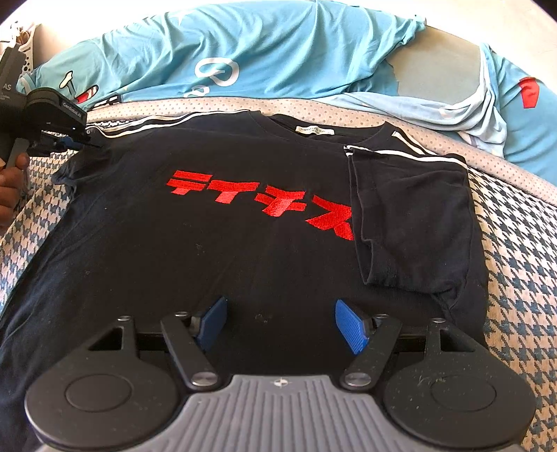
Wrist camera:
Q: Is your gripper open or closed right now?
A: It is open.
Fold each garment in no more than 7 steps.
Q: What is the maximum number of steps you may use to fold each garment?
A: I may use at most 7 steps per garment.
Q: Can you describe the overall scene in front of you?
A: A black garment with red markings across it is spread out on a black-and-white patterned surface, with one part on the right folded over. Bunched blue fabric with printed designs lies along the far edge. Part of another dark device is visible at the left edge, and your own gripper is in the foreground.
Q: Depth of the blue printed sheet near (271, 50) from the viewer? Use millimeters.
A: ~293 mm
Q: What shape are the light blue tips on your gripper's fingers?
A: They are narrow, slanted strips with rounded ends.
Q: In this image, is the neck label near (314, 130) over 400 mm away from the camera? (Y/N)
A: N
